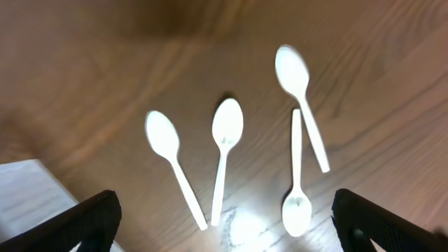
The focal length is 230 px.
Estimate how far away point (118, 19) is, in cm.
29.0
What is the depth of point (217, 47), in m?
0.288
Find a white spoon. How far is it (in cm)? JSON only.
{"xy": [162, 136], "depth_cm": 29.6}
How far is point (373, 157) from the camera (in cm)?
29.0
